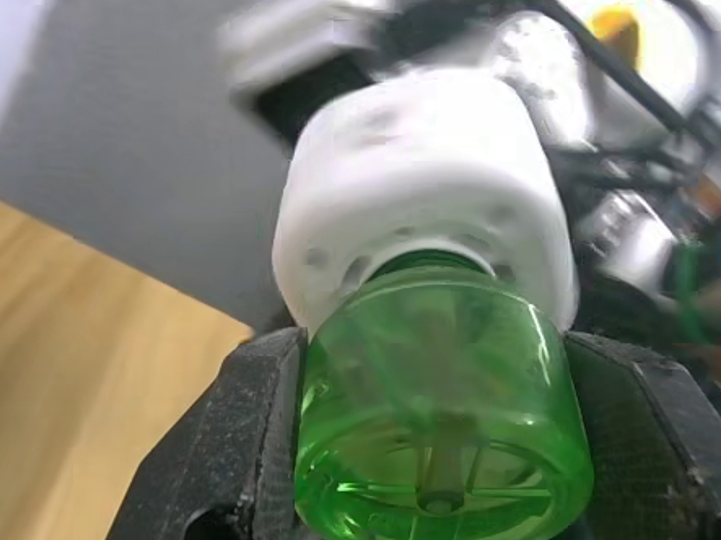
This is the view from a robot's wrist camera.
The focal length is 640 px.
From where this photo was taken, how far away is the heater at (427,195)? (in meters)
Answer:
0.110 meters
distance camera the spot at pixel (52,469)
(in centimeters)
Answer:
27.5 centimeters
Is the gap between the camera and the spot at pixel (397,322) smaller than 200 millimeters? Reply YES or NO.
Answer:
YES
